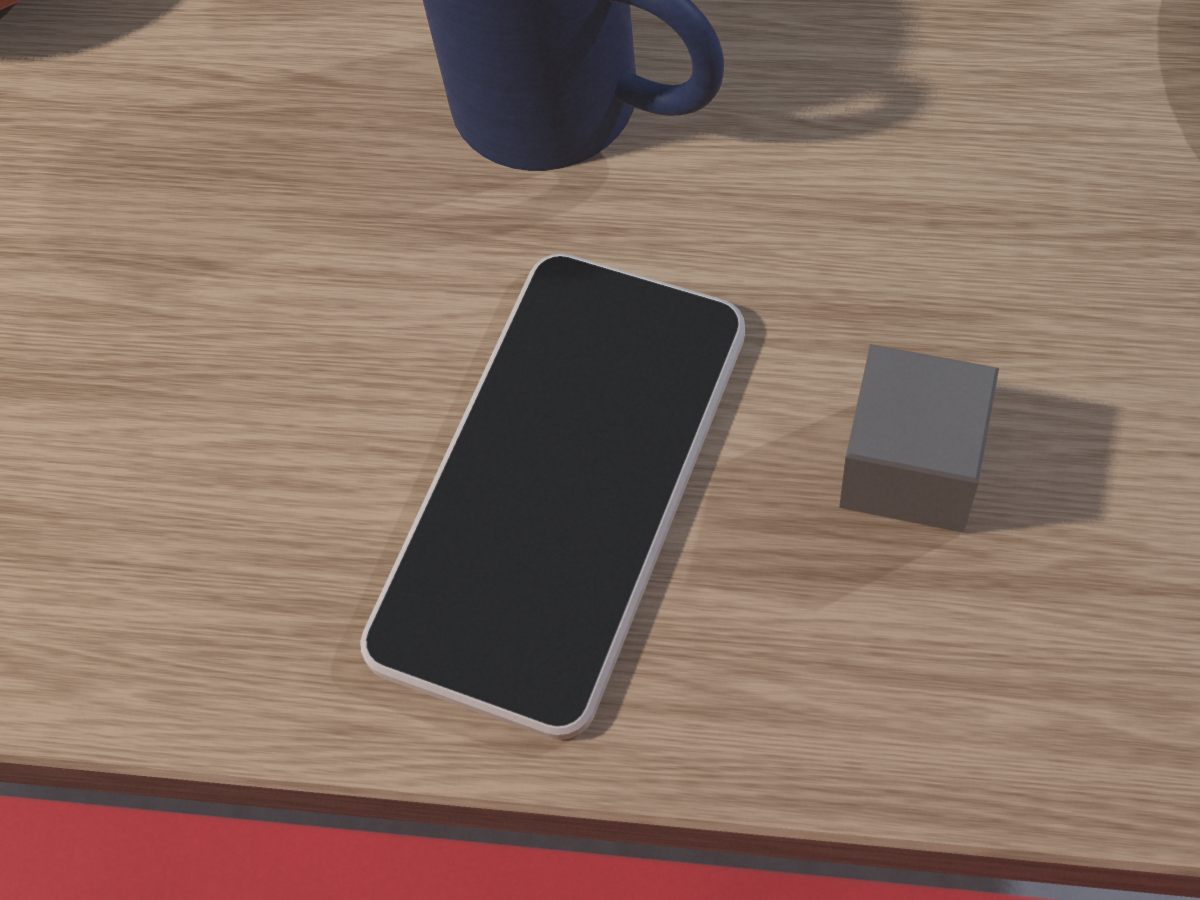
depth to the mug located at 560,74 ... 540 mm
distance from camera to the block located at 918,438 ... 489 mm
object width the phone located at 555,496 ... 72 mm
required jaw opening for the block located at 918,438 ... 37 mm
